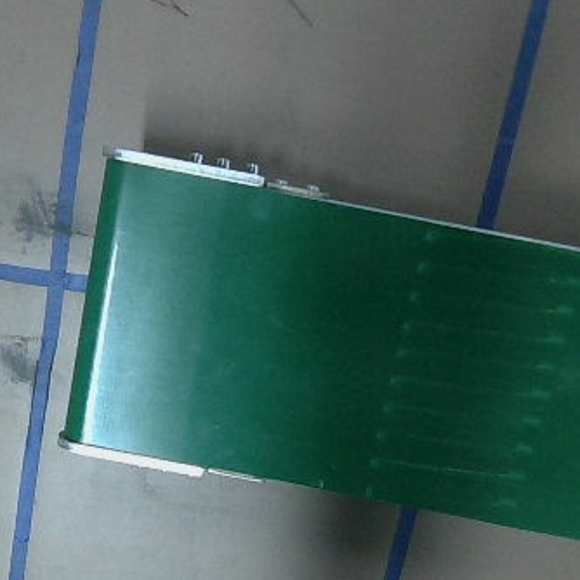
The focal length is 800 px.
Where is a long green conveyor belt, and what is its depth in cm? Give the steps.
Location: (283, 337)
Edges: (397, 502), (448, 224)
Apparent span = sqrt((448 - 397)^2 + (502 - 224)^2) = 283 px
True span: about 14.5 cm
Distance from the camera = focal length * true span / apparent span = 800 * 14.5 / 283 = 41.0 cm
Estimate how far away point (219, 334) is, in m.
0.41
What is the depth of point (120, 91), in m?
0.46
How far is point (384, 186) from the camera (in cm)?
46.0
